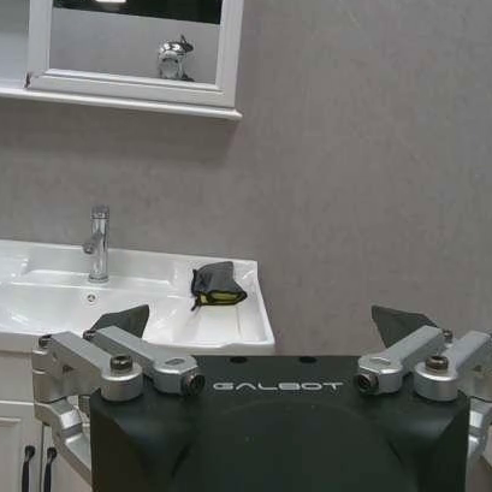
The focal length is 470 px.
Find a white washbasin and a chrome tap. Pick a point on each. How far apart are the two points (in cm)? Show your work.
White washbasin: pixel (21, 292), depth ≈ 109.1 cm
Chrome tap: pixel (95, 246), depth ≈ 108.6 cm
Gap across the image ≈ 21.0 cm
Depth gap = 109.1 − 108.6 = 0.5 cm
Straight-line distance = √(gap across the image² + depth gap²) = √(21.0² + 0.5²) = 21.0 cm
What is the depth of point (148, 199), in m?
1.20
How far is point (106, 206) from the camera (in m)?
1.13
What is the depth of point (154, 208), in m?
1.20
